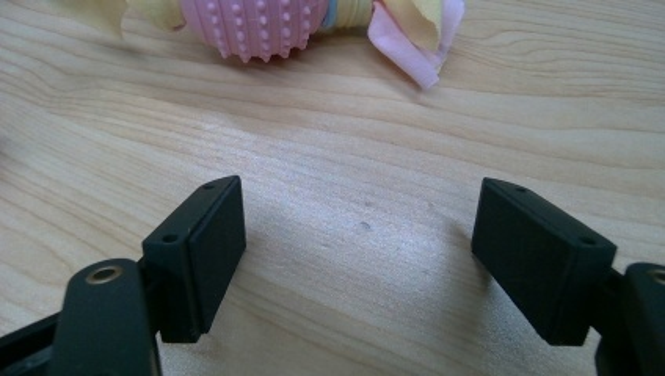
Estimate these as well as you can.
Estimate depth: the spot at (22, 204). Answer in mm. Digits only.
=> 110
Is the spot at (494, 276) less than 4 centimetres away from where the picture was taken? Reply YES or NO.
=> NO.
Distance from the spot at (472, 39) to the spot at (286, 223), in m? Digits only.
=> 0.116
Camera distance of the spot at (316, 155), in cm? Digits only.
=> 11.9
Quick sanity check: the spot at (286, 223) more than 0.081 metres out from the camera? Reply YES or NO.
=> YES.
